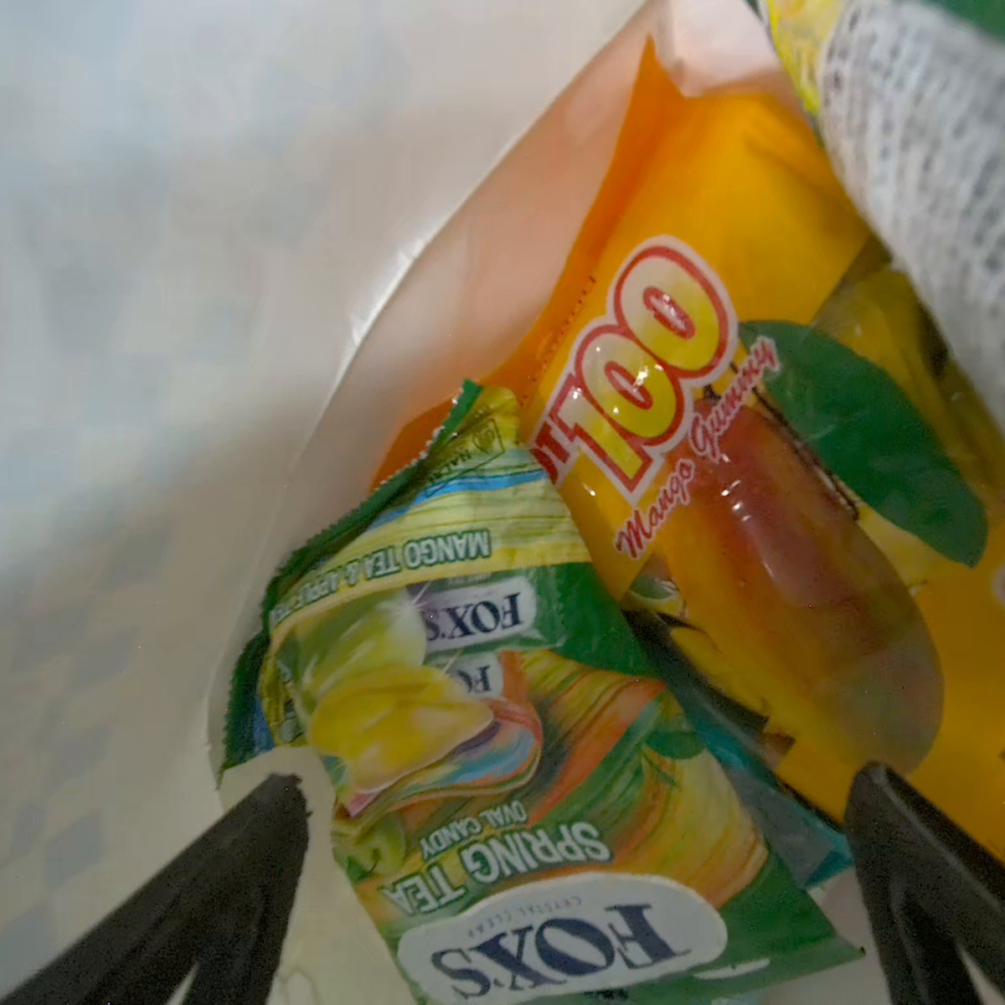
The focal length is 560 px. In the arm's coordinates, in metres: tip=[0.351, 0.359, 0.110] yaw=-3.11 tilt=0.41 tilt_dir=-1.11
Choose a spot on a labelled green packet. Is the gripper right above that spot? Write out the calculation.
Labelled green packet: pixel (556, 856)
Spot straight below the gripper: (606, 713)
Offset right in the image ≈ -0.012 m
Offset up in the image ≈ -0.038 m
Image right, in the arm's axes = (cos(yaw), sin(yaw)) = (cos(-3.11), sin(-3.11)) = (-1.000, -0.032)
Image up, in the arm's axes = (-sin(yaw), cos(yaw)) = (0.032, -1.000)
Move = offset right × image right + offset up × image up = -0.012 × (-1.000, -0.032) + (-0.038) × (0.032, -1.000) = (0.011, 0.038) m
Goal = tip + move = (0.351, 0.359) + (0.011, 0.038) = (0.362, 0.397) m
Length of the move = √(0.011² + 0.038²) = 0.040 m
Lined up (within 0.02 m)? 0.040 ≥ 0.02, so no
